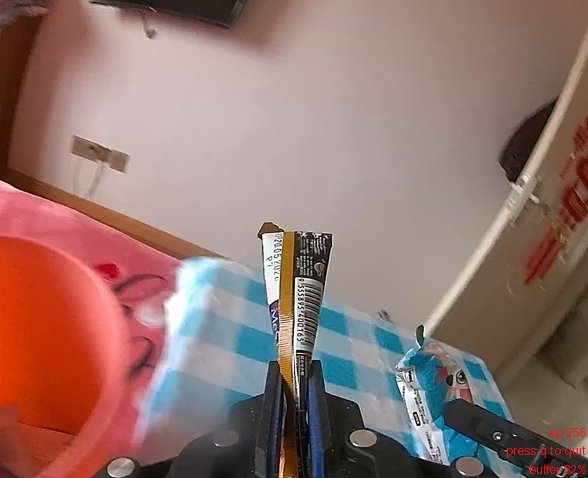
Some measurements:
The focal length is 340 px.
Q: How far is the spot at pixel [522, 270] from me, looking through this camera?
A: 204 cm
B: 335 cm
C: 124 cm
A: C
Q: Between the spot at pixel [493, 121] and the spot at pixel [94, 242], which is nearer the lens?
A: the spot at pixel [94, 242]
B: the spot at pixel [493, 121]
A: A
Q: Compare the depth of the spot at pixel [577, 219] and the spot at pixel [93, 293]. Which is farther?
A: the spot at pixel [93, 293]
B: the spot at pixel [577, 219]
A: B
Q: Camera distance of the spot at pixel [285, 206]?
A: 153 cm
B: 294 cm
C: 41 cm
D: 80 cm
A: A
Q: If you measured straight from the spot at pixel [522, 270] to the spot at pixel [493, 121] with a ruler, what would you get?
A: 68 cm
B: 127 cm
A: A
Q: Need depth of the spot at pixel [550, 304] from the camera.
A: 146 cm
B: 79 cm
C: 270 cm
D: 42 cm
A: A
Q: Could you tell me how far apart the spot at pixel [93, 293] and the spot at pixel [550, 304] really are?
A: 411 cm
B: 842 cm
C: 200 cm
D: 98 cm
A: C
